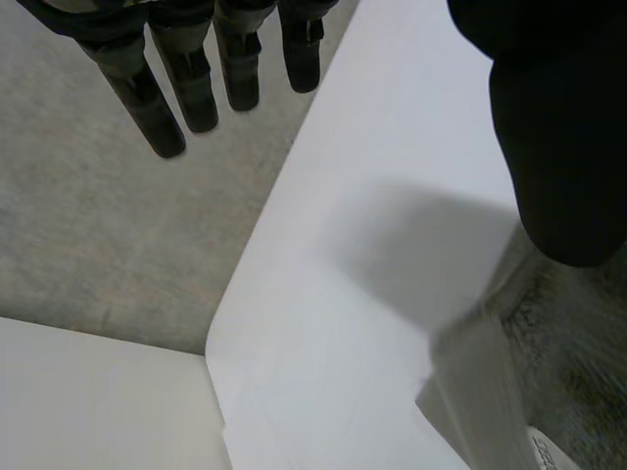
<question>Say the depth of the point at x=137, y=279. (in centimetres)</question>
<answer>Roughly 51.6 centimetres</answer>
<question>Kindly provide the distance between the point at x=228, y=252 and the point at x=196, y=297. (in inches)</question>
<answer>Roughly 3.2 inches</answer>
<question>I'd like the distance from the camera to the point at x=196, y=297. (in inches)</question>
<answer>Roughly 22.0 inches</answer>
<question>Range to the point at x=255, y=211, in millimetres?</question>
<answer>Roughly 553 millimetres</answer>
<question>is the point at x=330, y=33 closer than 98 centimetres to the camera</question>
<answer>Yep</answer>
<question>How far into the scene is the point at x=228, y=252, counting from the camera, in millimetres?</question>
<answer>Roughly 557 millimetres</answer>
